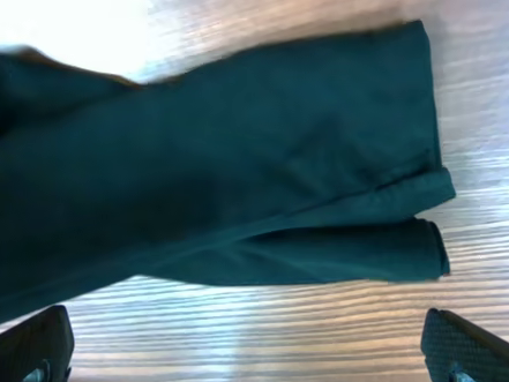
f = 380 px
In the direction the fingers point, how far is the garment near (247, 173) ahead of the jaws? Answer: Looks like 14.5 cm.
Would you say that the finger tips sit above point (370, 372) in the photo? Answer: Yes.
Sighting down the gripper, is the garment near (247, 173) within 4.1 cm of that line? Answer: Yes.
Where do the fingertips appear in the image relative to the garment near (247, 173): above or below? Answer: The fingertips appear below the garment near (247, 173) in the image.
